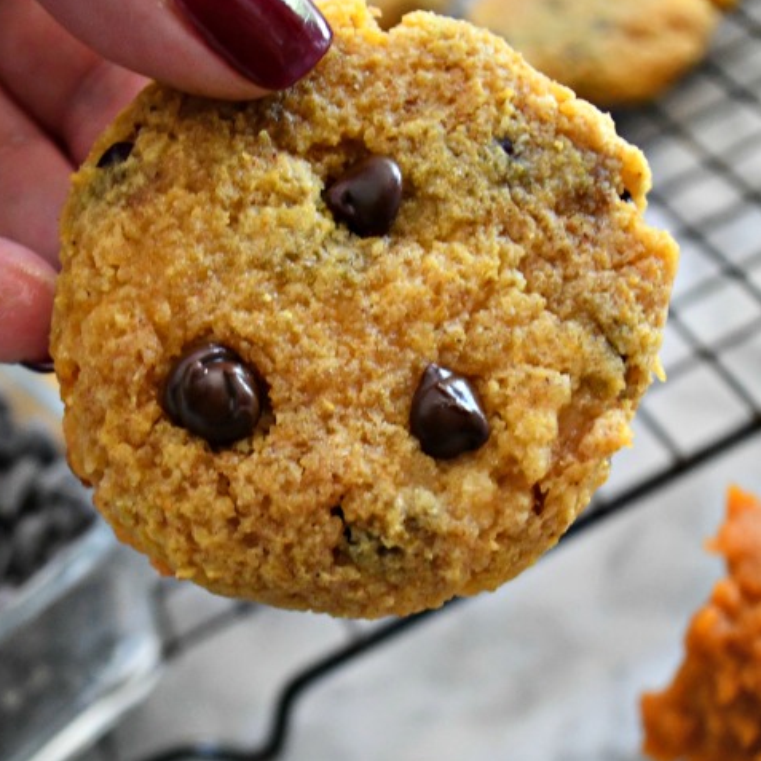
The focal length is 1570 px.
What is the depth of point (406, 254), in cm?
19.2
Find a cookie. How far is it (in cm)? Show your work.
Pixel: (354, 318)
Edges: (74, 468), (642, 169)
Apparent span = √((642 - 74)² + (468 - 169)²) = 642 px
Real span ≈ 7.7 cm
Depth = focal length × real span / apparent span = 1570 × 7.7 / 642 = 18.8 cm
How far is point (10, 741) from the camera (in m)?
0.270
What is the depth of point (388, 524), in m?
0.181
